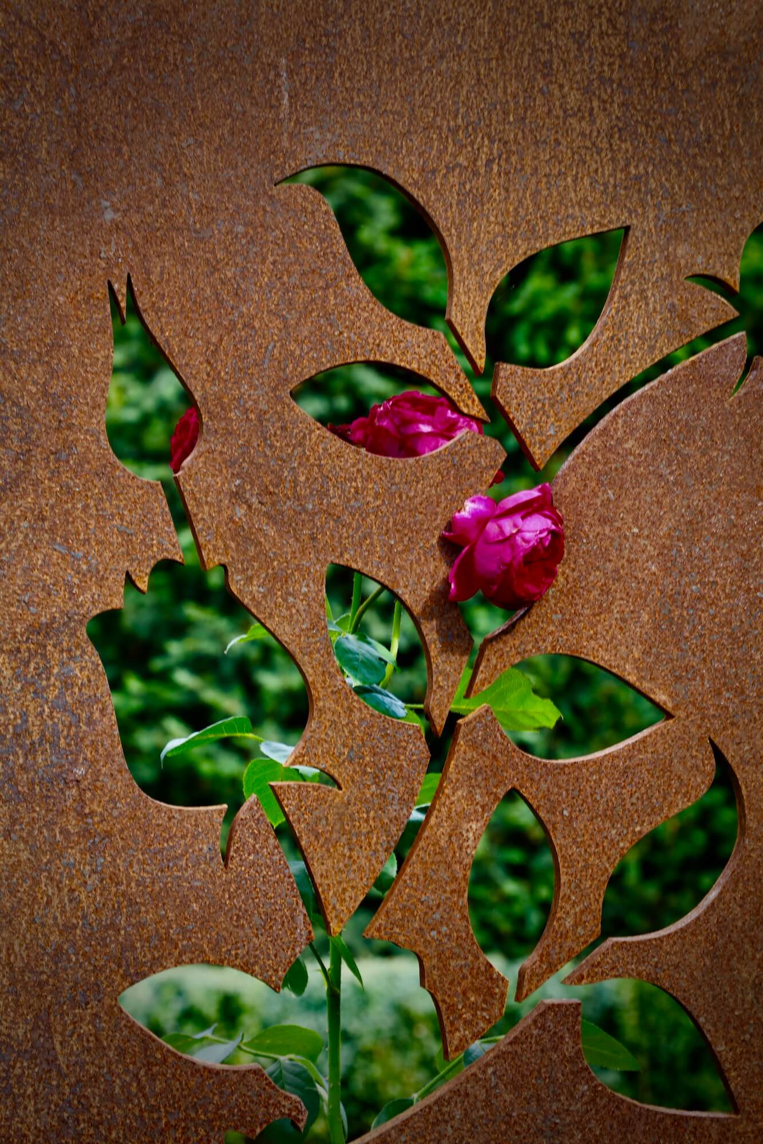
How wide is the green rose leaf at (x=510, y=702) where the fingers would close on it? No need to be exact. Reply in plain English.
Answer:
My estimate is 4 cm.
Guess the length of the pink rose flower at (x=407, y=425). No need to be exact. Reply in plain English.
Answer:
close to 8 cm
